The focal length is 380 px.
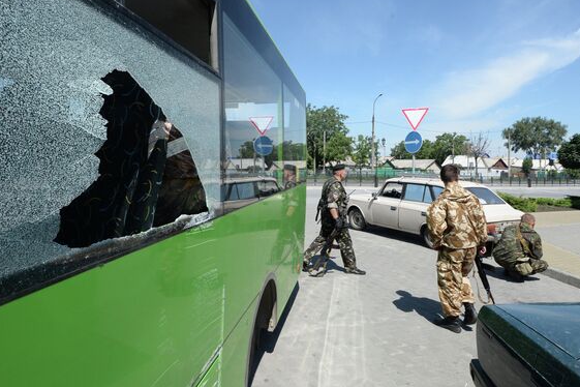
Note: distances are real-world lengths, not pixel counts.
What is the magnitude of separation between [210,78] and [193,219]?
763 mm

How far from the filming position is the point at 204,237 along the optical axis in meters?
1.92

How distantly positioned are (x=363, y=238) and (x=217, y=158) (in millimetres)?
8632

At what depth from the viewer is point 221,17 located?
2206mm

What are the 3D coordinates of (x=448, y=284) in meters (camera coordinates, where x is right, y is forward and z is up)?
(1.81, 4.69, -1.03)

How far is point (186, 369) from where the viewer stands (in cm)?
174

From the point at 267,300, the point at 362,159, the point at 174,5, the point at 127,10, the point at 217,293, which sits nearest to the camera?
the point at 127,10

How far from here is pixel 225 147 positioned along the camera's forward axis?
2239 mm

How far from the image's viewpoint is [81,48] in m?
1.03

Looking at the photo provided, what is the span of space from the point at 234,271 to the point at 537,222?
1346 cm

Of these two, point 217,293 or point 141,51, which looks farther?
point 217,293

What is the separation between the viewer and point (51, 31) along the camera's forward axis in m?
0.93

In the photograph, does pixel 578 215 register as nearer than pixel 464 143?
Yes

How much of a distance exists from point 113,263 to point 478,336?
2.73 m

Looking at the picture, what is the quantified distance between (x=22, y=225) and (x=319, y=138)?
66.1m

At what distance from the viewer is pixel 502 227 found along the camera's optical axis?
7995 mm

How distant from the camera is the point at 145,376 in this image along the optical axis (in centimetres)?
140

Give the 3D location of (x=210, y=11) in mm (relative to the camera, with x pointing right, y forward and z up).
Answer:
(-454, 2082, 1029)

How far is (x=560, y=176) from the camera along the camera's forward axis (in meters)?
52.2

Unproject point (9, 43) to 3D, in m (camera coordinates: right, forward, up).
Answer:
(-0.64, 0.80, 0.34)

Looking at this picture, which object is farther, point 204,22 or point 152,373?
point 204,22

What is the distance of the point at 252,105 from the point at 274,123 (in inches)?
31.4

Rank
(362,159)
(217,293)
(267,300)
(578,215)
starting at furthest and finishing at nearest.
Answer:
(362,159), (578,215), (267,300), (217,293)
